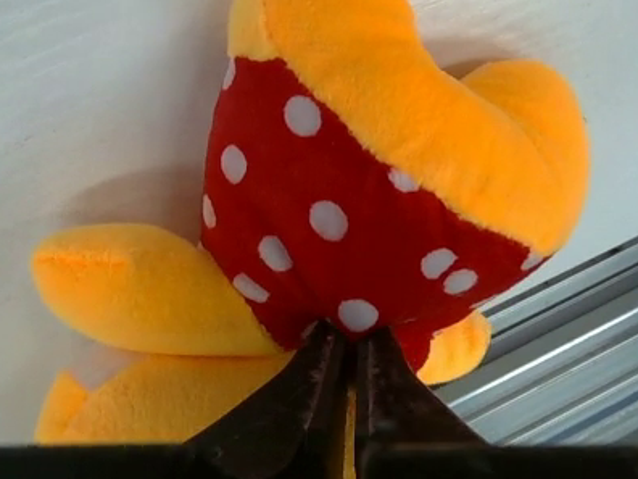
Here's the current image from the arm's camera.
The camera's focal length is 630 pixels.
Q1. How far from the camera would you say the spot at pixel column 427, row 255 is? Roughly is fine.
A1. 12 centimeters

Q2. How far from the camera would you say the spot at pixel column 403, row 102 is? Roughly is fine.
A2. 11 centimeters

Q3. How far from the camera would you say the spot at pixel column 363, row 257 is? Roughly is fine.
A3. 12 centimeters

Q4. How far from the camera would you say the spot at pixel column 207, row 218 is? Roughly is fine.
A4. 14 centimeters

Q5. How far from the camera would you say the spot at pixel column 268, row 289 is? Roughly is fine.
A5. 13 centimeters

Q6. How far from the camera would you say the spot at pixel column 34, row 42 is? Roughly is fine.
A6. 13 centimeters

